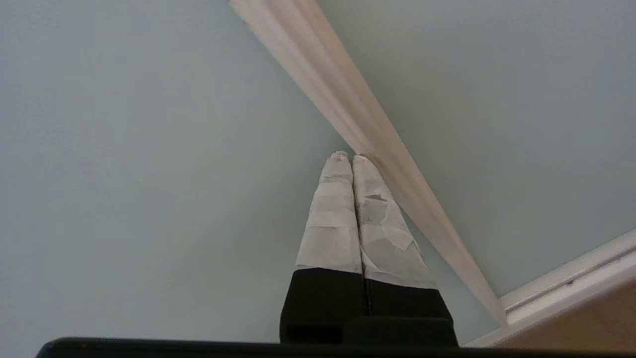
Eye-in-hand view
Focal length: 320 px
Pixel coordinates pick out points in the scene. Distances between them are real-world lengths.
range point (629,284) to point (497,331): 0.283 m
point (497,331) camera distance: 0.608 m
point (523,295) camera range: 0.583 m
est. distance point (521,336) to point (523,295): 0.138 m
